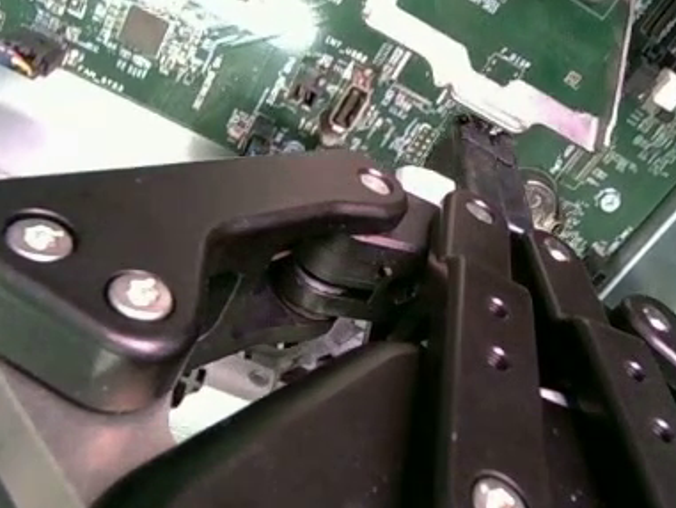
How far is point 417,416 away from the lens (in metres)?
0.078

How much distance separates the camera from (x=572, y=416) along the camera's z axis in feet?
0.305

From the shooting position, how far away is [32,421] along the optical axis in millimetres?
71

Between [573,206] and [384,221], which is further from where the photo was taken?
[573,206]

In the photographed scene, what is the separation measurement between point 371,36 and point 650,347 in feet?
0.393

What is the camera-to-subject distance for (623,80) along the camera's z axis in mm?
185

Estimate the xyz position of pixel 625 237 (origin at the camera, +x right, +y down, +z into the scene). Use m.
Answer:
(0.096, -0.005, 0.226)

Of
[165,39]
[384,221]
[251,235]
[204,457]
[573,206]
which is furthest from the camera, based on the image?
[573,206]

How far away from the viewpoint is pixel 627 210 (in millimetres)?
220

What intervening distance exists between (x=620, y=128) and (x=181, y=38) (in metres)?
0.131

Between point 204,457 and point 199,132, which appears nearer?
point 204,457

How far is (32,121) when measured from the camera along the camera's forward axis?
23.0cm

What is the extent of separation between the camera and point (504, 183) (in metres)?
0.144

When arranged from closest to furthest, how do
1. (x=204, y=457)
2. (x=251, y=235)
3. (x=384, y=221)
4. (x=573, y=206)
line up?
1. (x=204, y=457)
2. (x=251, y=235)
3. (x=384, y=221)
4. (x=573, y=206)

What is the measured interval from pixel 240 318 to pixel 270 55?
11.2 cm

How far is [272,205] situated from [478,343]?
0.113 ft

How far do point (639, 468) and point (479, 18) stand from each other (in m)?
0.143

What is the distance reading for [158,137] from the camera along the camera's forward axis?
225 millimetres

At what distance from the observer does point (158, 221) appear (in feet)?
0.282

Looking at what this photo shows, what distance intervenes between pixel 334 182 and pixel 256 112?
10.4 centimetres

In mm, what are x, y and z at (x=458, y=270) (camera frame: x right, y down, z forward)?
(17, 2, 99)

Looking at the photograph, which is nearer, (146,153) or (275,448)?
(275,448)

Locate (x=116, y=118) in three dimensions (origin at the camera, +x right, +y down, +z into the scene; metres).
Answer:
(-0.066, -0.041, 0.216)
